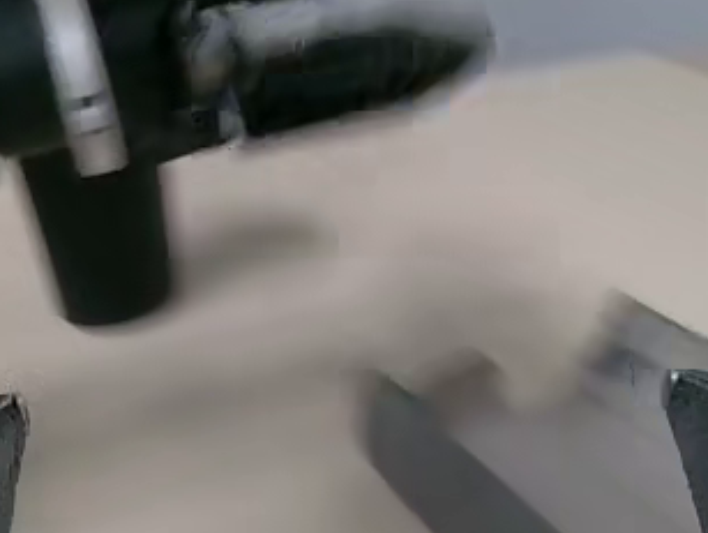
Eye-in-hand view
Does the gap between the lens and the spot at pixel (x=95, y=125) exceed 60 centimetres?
Nope
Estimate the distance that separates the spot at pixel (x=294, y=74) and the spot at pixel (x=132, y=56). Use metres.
0.045 metres
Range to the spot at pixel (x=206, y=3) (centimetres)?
26.6 centimetres
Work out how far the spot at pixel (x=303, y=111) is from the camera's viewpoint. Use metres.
0.266 metres
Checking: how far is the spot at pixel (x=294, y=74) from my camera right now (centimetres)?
26.1 centimetres
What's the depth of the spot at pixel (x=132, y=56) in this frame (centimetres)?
24.8 centimetres
